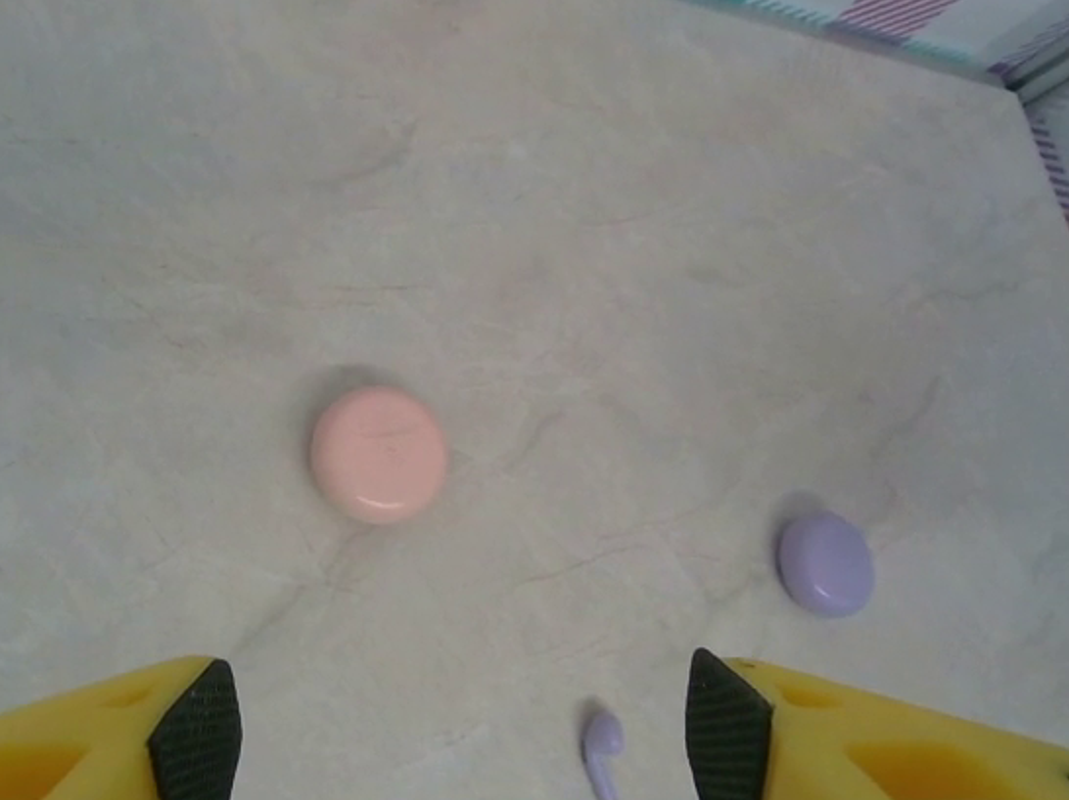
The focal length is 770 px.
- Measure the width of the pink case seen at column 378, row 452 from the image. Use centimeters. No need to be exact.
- approximately 5 cm
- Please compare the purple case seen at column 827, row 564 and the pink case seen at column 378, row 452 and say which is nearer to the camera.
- the pink case
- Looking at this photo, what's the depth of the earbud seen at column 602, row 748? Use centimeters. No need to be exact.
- approximately 29 cm
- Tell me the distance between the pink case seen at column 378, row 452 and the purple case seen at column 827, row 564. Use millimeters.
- approximately 219 mm
